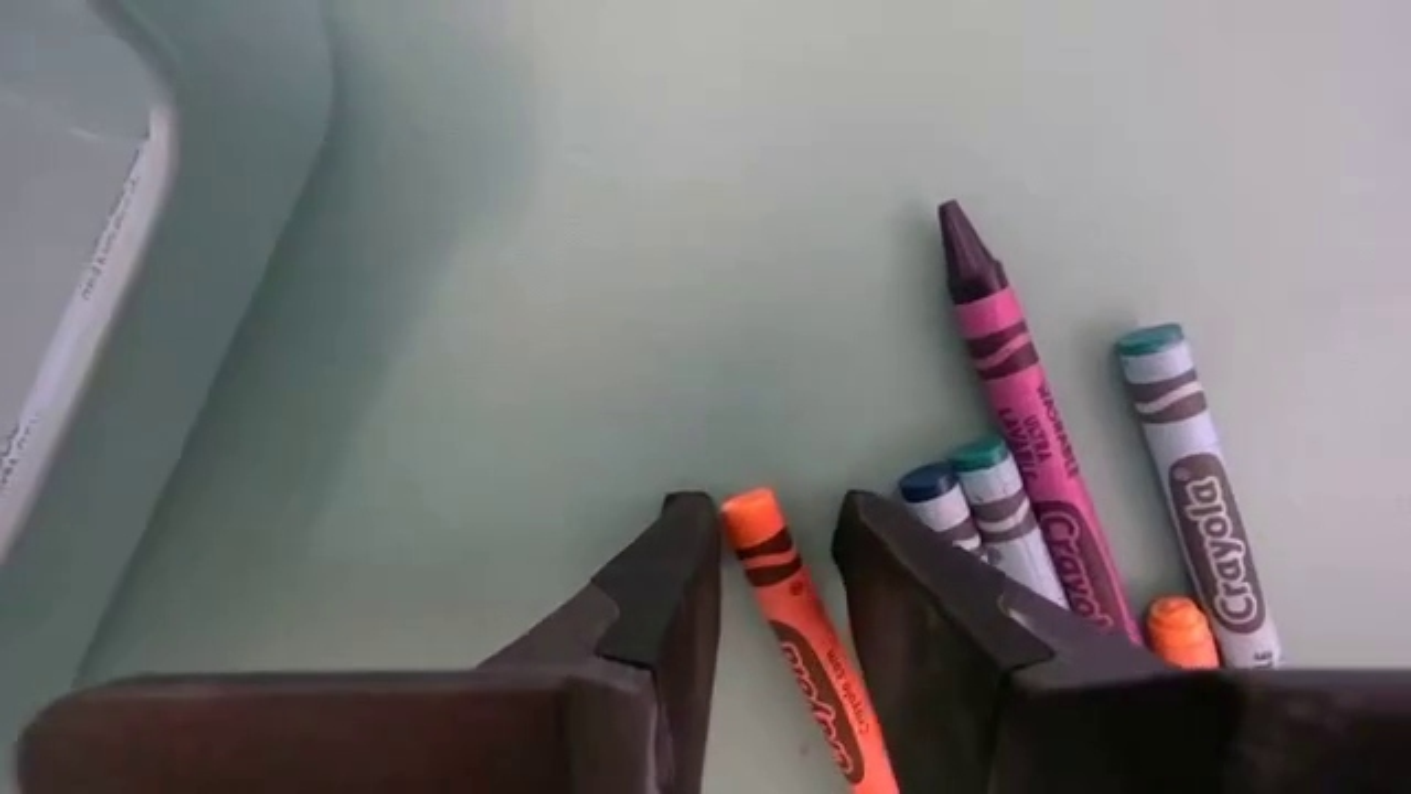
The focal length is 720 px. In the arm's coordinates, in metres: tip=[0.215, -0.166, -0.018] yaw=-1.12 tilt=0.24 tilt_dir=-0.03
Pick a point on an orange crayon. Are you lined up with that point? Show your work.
Orange crayon: pixel (816, 653)
Spot straight below the gripper: (778, 525)
Gap right in the image ≈ 0.004 m
Gap up in the image ≈ -0.016 m
Image right, in the arm's axes = (cos(yaw), sin(yaw)) = (cos(-1.12), sin(-1.12)) = (0.436, -0.900)
Image up, in the arm's axes = (-sin(yaw), cos(yaw)) = (0.900, 0.436)
Move = gap right × image right + gap up × image up = 0.004 × (0.436, -0.900) + (-0.016) × (0.900, 0.436) = (-0.013, -0.011) m
Goal = tip + move = (0.215, -0.166) + (-0.013, -0.011) = (0.202, -0.177) m
Length of the move = √((-0.013)² + (-0.011)²) = 0.017 m
Lined up (within 0.02 m)? 0.017 < 0.02, so yes
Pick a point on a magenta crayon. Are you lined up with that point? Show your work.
Magenta crayon: pixel (1002, 349)
Spot straight below the gripper: (778, 525)
Gap right in the image ≈ 0.028 m
Gap up in the image ≈ 0.028 m
Image right, in the arm's axes = (cos(yaw), sin(yaw)) = (cos(-1.12), sin(-1.12)) = (0.436, -0.900)
Image up, in the arm's axes = (-sin(yaw), cos(yaw)) = (0.900, 0.436)
Move = gap right × image right + gap up × image up = 0.028 × (0.436, -0.900) + 0.028 × (0.900, 0.436) = (0.037, -0.013) m
Goal = tip + move = (0.215, -0.166) + (0.037, -0.013) = (0.252, -0.179) m
Length of the move = √(0.037² + (-0.013)²) = 0.039 m
Lined up (within 0.02 m)? 0.039 ≥ 0.02, so no
